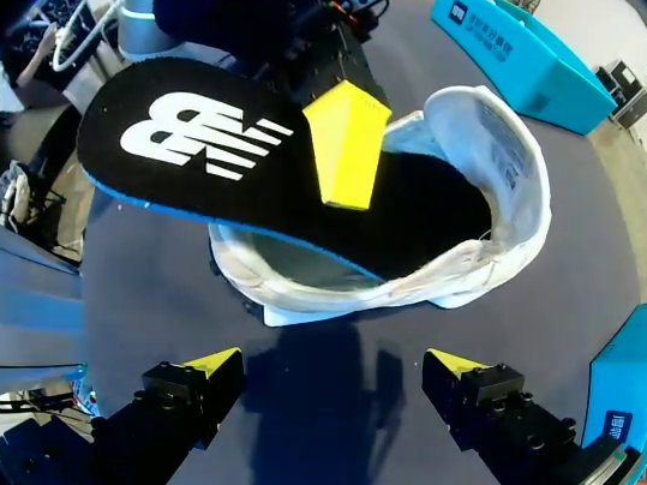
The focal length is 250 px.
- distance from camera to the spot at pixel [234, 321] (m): 0.20
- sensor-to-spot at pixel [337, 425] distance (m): 0.17
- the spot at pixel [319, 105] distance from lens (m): 0.07
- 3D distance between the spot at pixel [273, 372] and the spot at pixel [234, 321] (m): 0.05
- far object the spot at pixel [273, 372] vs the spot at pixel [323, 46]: spot at pixel [273, 372]
